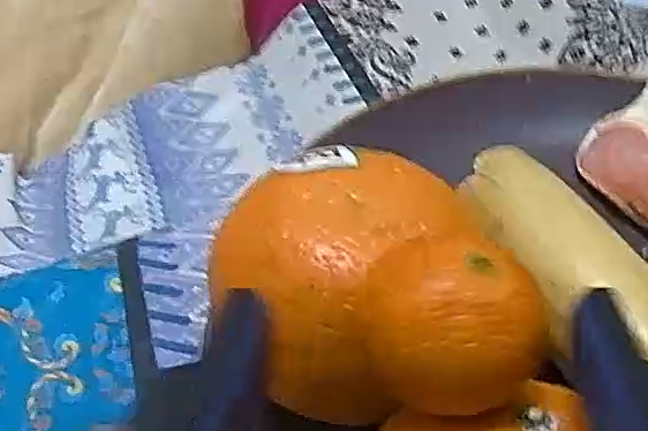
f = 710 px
In a per-half count of items, which half's total, left or right, does the small orange @ column 456, row 326 add to? Return JSON. -> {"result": "right"}
A person stands in front of the camera, facing it. Which of their hands, left or right, is nearer to the brown plate @ column 515, row 101? Return JSON. -> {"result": "left"}
